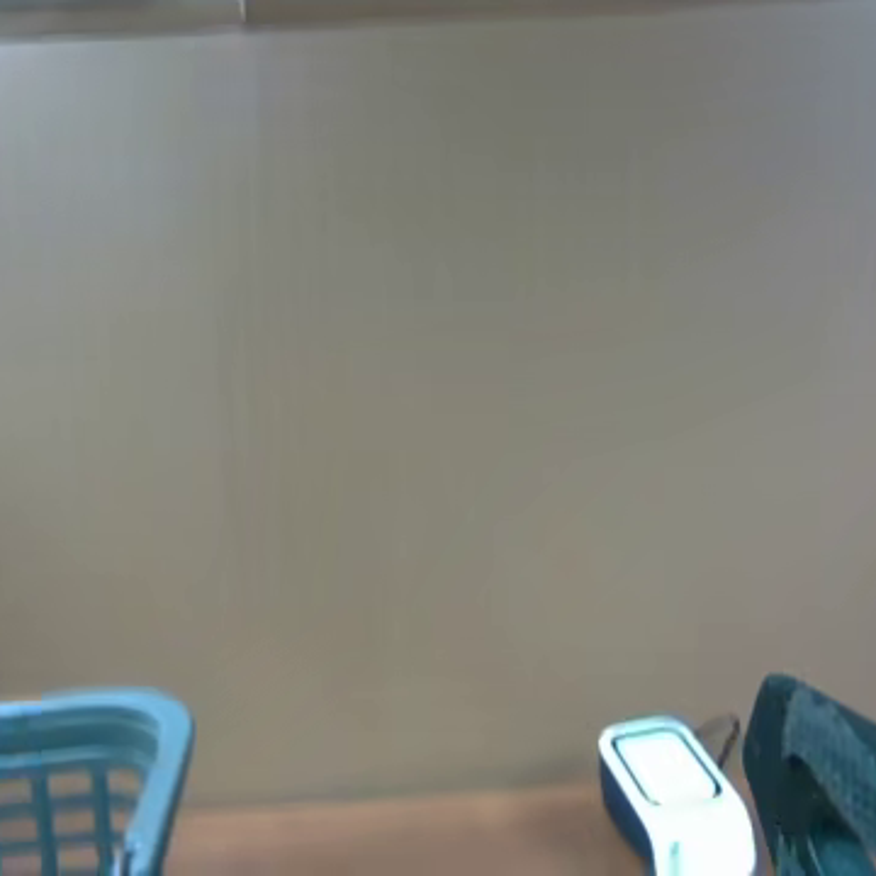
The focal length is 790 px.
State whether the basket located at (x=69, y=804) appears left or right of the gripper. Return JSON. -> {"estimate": "left"}
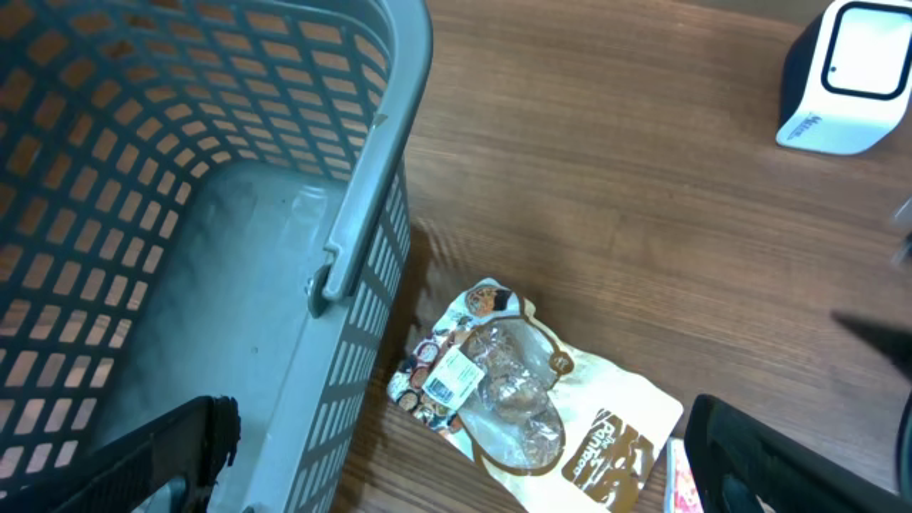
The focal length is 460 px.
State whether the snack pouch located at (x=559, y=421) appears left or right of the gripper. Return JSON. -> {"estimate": "right"}
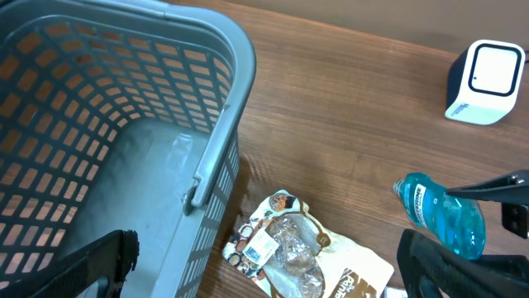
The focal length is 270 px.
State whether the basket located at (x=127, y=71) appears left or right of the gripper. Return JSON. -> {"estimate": "left"}
